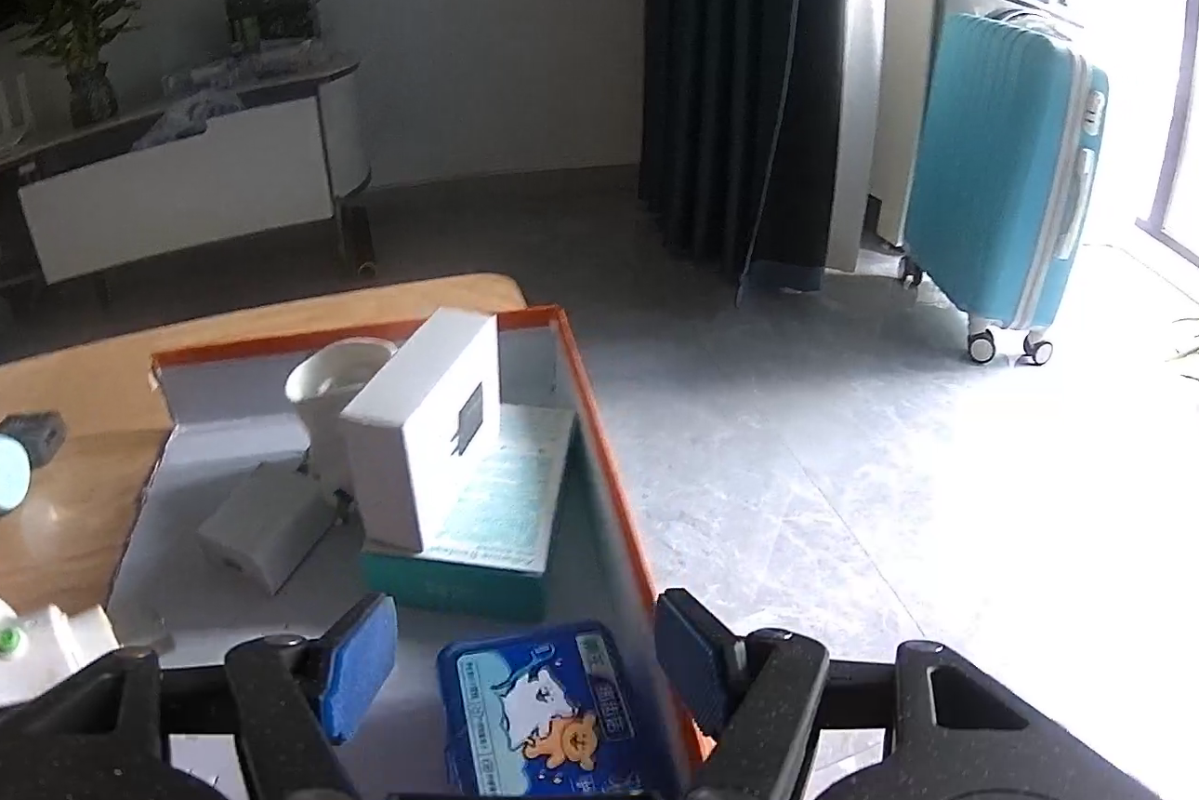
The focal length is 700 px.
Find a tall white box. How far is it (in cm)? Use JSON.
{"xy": [422, 422], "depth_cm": 22.0}
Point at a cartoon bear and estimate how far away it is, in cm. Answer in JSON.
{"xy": [572, 738], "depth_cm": 18.4}
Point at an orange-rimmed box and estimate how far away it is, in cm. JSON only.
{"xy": [236, 419], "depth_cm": 36.1}
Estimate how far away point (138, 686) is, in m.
0.075
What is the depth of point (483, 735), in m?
0.185
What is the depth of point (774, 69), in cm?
96.0
